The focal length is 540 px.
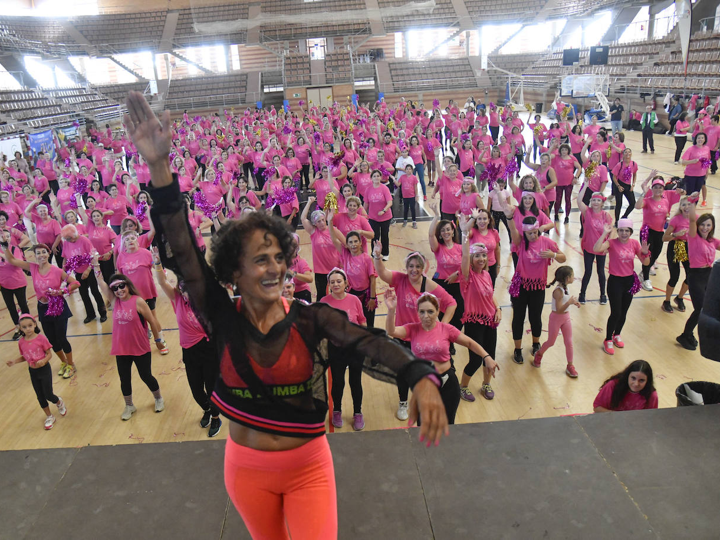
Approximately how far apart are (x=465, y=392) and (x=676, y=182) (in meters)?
5.34

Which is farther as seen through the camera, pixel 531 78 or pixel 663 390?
pixel 531 78

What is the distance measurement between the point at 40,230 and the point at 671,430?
7584mm

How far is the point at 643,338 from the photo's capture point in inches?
240

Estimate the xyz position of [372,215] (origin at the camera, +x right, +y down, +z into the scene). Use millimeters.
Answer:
(186, -828, 8158)

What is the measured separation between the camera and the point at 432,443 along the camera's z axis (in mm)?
1530

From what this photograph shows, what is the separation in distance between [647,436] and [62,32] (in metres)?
38.5

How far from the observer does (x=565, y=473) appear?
289 centimetres

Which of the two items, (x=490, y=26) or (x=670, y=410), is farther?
(x=490, y=26)

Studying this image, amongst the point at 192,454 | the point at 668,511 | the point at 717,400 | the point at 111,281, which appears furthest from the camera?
the point at 111,281

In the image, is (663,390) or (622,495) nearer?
(622,495)

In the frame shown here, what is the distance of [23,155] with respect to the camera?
16883 millimetres

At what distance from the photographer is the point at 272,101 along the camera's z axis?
3097 cm

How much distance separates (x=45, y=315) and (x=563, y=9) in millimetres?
33908

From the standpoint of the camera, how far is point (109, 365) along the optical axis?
6.20m

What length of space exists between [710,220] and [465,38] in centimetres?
3193

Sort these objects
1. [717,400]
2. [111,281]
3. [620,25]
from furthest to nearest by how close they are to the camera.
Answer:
[620,25]
[111,281]
[717,400]

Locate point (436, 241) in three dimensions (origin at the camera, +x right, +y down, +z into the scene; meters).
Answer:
(0.80, -0.30, 5.66)

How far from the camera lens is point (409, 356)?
1.61 m

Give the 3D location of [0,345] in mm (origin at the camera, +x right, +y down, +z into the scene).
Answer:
(-4598, 968, 6823)

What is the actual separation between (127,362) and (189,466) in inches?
85.0

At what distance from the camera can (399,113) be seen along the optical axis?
19.9 m

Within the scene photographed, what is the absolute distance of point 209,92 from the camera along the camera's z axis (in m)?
31.7
